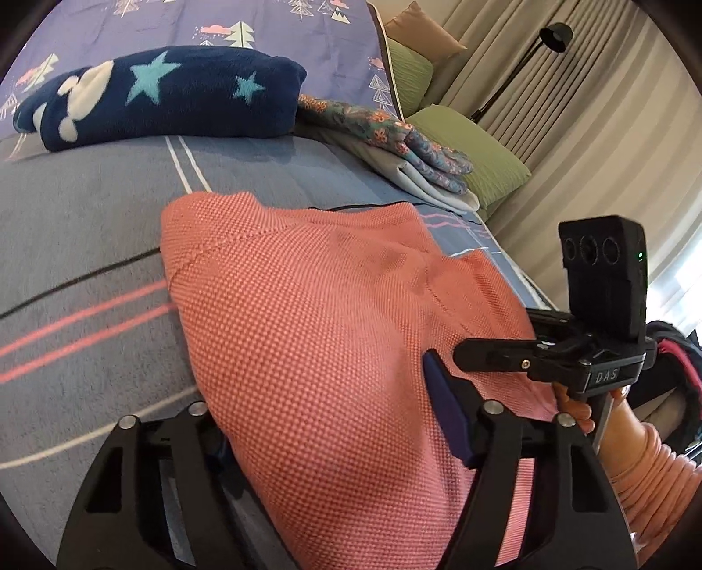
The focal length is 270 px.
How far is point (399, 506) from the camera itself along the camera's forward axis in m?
0.061

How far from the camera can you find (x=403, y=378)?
0.099 meters

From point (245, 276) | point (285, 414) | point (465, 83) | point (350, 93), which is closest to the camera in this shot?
point (285, 414)

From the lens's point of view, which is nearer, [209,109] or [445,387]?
[445,387]

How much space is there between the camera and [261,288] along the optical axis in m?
0.085

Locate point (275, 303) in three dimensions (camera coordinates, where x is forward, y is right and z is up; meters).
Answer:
(0.084, -0.023, -0.006)

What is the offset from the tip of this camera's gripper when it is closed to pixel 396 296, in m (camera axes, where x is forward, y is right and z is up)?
(0.003, 0.025, 0.029)

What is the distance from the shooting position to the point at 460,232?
298 mm

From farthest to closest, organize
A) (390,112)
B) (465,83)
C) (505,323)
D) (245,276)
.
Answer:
(465,83) → (390,112) → (505,323) → (245,276)

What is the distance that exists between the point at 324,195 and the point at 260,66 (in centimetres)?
13.6

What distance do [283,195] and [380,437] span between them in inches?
6.62

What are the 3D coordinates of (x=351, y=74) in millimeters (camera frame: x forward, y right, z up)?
(684, 14, 684)

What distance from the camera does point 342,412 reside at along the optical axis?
7.2 centimetres

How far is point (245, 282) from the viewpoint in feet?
0.279

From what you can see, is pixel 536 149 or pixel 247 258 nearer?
pixel 247 258

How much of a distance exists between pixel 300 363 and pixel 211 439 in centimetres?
3.9

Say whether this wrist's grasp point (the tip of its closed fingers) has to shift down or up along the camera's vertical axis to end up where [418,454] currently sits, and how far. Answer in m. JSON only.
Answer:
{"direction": "down", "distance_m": 0.023}

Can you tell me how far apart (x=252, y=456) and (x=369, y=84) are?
3.285 ft

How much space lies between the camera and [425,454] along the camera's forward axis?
78 mm

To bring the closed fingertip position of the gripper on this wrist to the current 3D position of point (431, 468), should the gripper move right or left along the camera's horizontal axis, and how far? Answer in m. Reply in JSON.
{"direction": "right", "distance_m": 0.030}

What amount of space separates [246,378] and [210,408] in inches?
0.77

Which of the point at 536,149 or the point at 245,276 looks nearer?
the point at 245,276

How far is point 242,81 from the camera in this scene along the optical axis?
16.4 cm

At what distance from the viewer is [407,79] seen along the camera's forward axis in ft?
3.032

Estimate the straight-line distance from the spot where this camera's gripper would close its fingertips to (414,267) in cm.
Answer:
6.9

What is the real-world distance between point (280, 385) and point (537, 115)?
129.5 centimetres

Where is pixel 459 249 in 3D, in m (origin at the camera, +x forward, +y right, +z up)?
(0.259, 0.115, 0.036)
